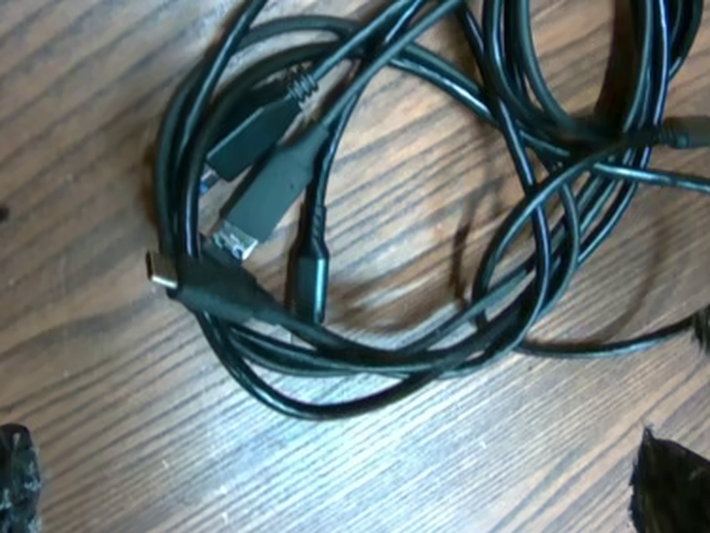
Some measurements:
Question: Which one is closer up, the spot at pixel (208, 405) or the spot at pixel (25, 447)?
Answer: The spot at pixel (25, 447)

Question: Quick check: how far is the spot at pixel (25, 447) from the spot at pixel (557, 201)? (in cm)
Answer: 17.4 centimetres

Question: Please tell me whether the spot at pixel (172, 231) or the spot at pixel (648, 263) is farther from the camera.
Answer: The spot at pixel (648, 263)

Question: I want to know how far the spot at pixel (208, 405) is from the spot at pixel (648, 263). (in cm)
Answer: 17.0 centimetres

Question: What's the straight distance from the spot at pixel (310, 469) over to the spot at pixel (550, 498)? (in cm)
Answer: 11.0 centimetres

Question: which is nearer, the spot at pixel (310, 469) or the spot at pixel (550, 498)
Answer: The spot at pixel (310, 469)

